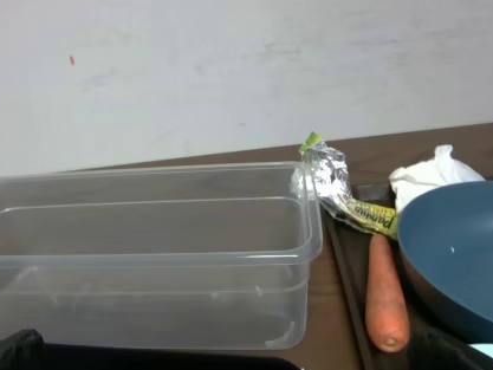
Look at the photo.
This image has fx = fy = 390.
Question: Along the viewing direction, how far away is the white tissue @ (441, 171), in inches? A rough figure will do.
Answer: roughly 17 inches

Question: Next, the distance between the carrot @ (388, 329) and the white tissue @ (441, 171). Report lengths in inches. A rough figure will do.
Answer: roughly 10 inches

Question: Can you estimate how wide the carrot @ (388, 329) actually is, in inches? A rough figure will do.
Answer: roughly 1 inch

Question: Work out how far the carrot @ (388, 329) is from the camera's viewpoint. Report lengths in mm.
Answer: roughly 256 millimetres

